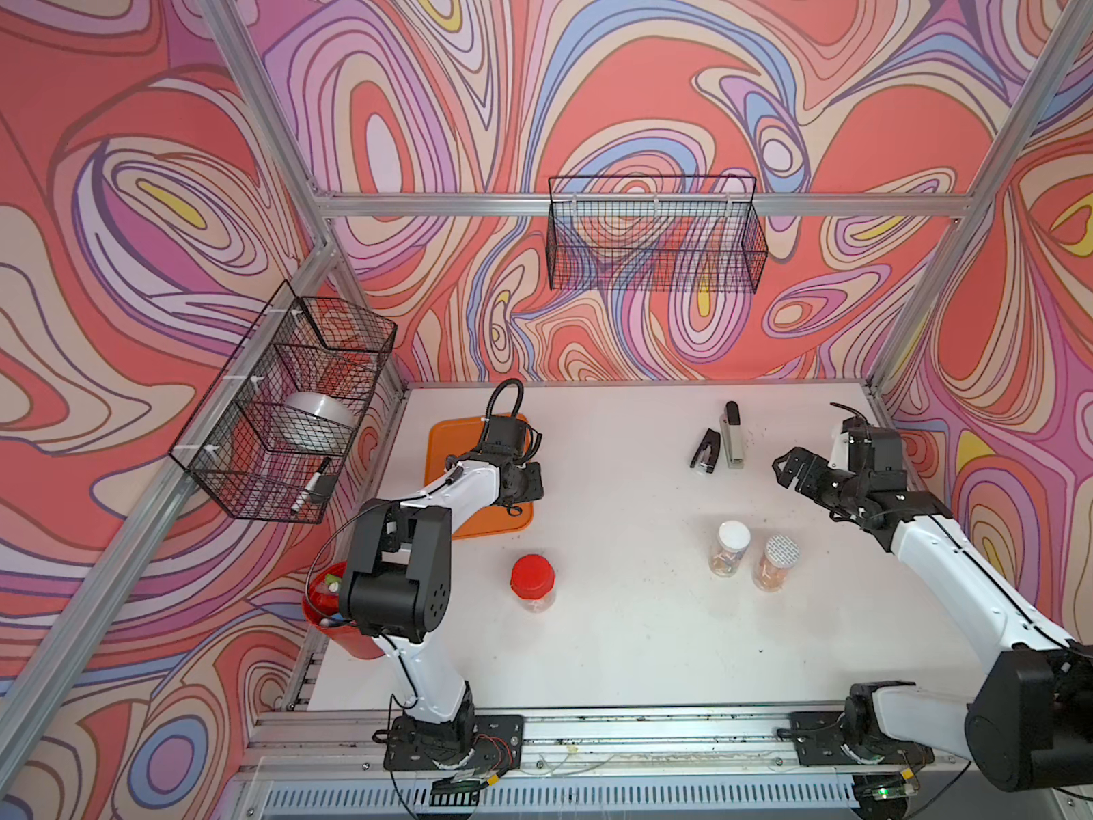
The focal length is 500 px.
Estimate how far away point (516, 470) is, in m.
0.78
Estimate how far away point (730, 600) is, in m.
0.90
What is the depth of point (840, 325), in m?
1.15
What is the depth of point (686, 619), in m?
0.87
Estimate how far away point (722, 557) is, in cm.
88.0
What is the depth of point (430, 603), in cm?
50.0
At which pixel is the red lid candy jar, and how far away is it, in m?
(531, 575), 0.822 m
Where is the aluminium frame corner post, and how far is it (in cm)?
(933, 275), 101.8 cm
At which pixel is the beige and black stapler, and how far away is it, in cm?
(731, 421), 109.2 cm
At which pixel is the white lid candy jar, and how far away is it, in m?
(735, 536), 0.843 m
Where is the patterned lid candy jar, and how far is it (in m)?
(781, 552), 0.821 m
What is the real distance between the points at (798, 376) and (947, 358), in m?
0.32
